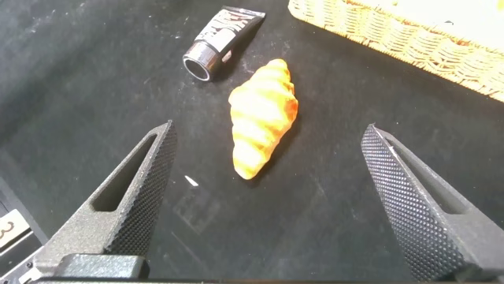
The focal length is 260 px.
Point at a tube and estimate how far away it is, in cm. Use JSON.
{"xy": [220, 39], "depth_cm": 34.3}
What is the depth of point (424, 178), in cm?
9.8
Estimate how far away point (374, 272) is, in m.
0.251
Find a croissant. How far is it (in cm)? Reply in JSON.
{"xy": [264, 114], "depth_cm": 28.7}
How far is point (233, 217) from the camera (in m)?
0.304
